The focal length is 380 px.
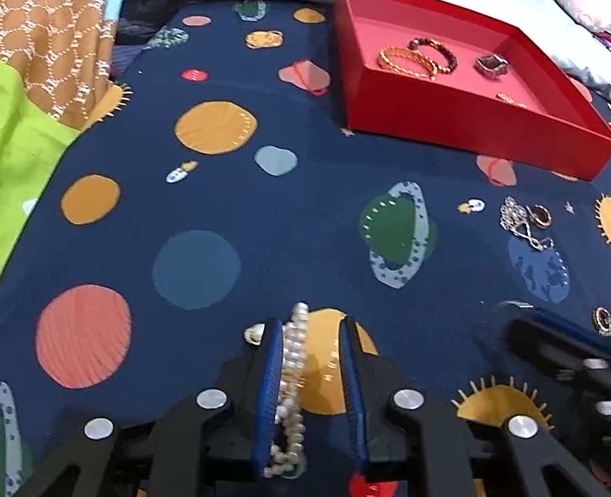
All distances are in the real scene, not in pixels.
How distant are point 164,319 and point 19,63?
25.3cm

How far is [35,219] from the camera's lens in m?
0.169

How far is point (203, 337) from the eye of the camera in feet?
0.499

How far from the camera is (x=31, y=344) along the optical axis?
0.133 metres

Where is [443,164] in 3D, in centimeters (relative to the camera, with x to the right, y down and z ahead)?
(9.5, -5.7, 24.2)

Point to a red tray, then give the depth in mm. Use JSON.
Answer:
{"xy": [481, 125], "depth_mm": 233}

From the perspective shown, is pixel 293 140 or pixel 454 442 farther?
pixel 293 140

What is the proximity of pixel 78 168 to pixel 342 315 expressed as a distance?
0.569 ft

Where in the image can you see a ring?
[490, 64]

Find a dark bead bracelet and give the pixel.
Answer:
[437,47]

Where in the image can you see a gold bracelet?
[403,61]

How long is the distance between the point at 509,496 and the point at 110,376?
0.145m

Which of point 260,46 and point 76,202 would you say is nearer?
point 76,202

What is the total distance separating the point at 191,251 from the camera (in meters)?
0.175

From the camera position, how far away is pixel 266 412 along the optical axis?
0.255 ft

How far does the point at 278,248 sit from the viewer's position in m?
0.184

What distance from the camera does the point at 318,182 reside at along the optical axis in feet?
0.702

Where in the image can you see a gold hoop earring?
[545,215]

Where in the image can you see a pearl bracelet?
(290, 382)

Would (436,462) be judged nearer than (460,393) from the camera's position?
Yes

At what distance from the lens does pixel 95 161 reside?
0.651ft

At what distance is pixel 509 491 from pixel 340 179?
7.38 inches

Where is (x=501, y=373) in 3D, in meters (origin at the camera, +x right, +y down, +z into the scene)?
(0.097, 0.063, 0.162)
